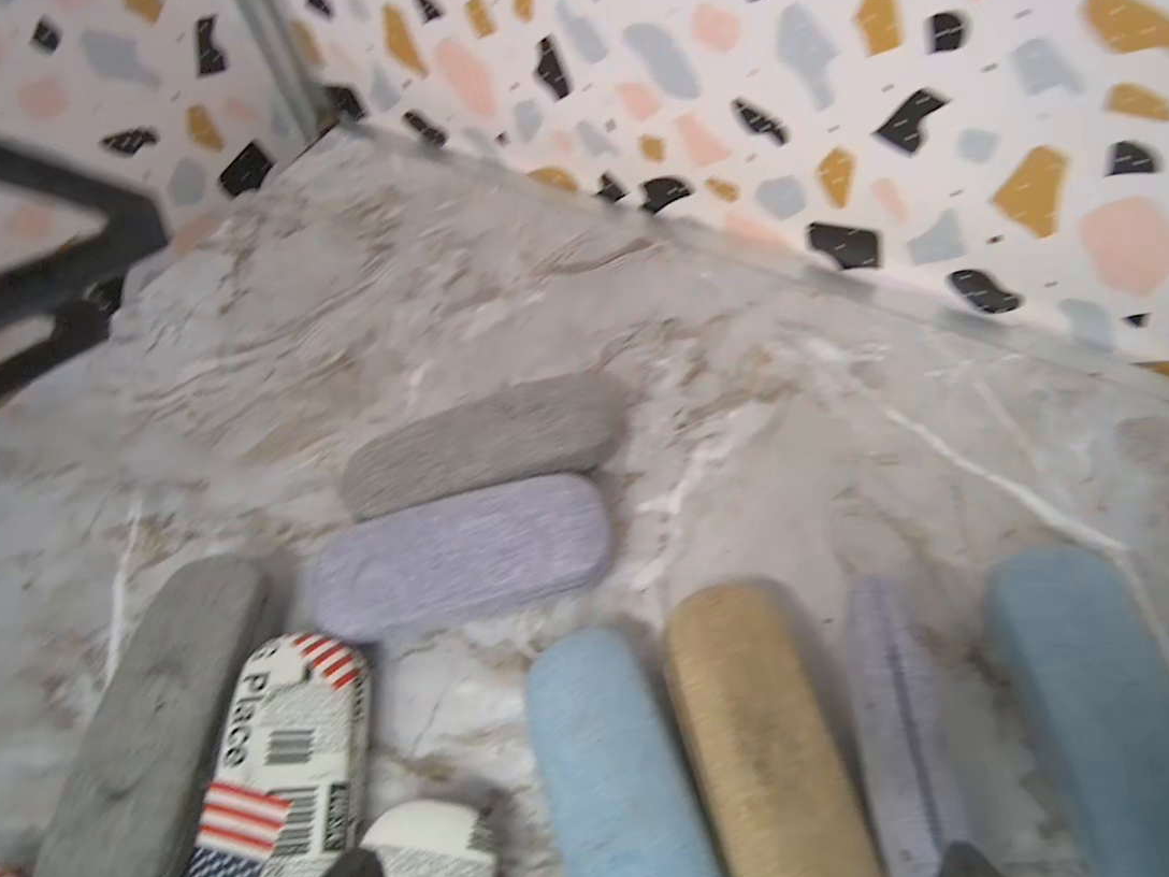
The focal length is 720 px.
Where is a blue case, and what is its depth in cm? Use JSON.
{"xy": [628, 819], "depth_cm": 30.3}
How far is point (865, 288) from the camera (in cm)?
51.8
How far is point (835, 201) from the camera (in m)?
0.501
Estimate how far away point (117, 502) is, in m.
0.456
